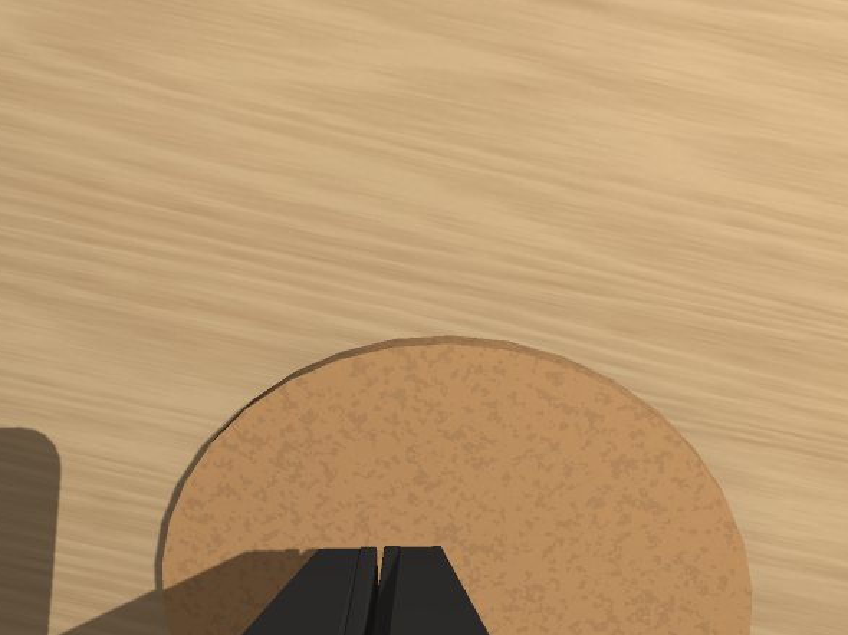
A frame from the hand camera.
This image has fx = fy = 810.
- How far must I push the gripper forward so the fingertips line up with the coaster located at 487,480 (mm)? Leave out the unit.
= 19
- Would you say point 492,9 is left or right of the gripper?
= right
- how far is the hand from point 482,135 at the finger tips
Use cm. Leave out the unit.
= 6.8
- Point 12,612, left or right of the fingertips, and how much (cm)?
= left by 7.4
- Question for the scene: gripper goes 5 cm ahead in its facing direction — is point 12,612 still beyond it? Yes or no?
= No.
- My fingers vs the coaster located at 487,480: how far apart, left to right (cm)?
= right by 1.6
